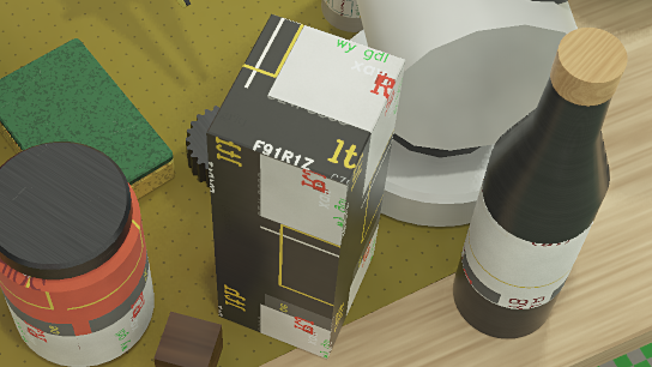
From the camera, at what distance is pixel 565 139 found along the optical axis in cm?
57.7

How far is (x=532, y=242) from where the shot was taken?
2.069 feet

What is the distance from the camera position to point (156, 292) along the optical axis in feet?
2.408

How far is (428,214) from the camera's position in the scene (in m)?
0.749

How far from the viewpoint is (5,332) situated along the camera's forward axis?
2.348 feet

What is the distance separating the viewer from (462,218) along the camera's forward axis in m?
0.756

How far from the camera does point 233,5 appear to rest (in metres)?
0.849

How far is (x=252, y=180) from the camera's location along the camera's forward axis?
582 mm
